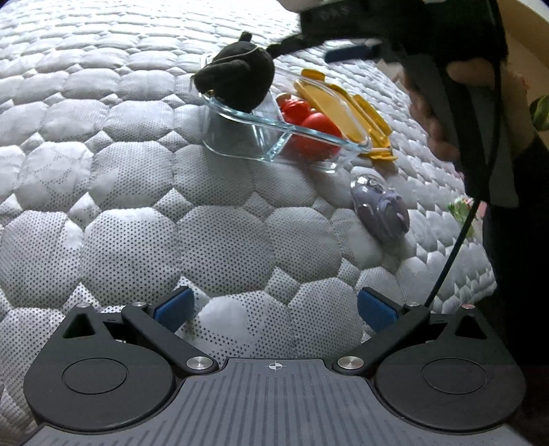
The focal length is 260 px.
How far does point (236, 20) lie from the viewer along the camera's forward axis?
0.51 meters

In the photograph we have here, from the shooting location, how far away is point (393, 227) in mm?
259

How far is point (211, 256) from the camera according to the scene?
172 mm

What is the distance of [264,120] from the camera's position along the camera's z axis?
0.19 m

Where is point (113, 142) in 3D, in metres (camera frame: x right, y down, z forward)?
(-0.140, -0.072, 0.182)

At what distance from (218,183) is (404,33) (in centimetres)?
18.2

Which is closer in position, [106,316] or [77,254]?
[106,316]

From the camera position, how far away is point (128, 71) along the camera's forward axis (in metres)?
0.24

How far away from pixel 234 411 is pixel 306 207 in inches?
8.38

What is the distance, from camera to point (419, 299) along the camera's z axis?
0.25m

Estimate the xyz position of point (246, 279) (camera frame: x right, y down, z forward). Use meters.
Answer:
(-0.019, 0.037, 0.178)

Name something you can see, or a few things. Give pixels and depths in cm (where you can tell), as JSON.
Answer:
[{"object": "purple computer mouse", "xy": [381, 209], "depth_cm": 25.7}, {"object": "black plush toy", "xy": [240, 77], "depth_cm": 19.2}, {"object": "quilted mattress", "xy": [137, 171], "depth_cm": 17.9}, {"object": "yellow lid", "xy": [347, 109], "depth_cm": 29.7}, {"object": "clear glass container", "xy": [274, 137]}]

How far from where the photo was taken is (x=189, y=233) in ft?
0.57

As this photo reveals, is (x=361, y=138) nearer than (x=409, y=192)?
Yes

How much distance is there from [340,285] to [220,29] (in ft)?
1.80

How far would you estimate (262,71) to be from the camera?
20.7 cm

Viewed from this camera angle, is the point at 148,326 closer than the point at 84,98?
Yes

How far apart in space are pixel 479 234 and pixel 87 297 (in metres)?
0.69
